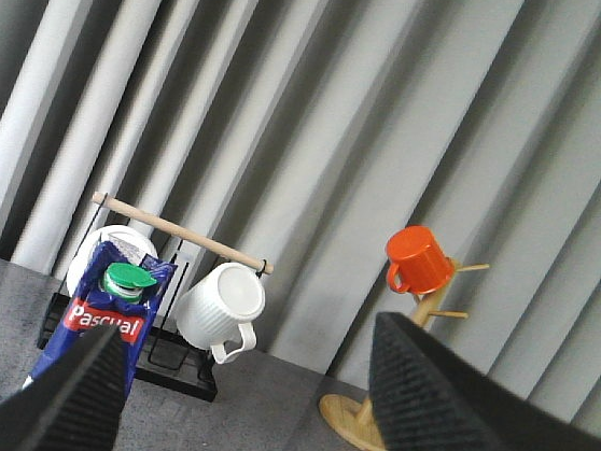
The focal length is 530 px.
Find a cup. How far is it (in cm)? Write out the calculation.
Pixel: (217, 311)
Edges: (190, 344), (261, 285)
Span in the image = sqrt((261 - 190)^2 + (344 - 285)^2) = 92 px
Real span: about 11.4 cm
Distance = focal length * real span / span in the image = 530 * 11.4 / 92 = 65.7 cm
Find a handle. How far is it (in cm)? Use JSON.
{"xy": [248, 335], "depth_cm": 60.6}
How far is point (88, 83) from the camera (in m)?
0.732
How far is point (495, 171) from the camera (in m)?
0.846
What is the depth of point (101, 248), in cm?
38.2
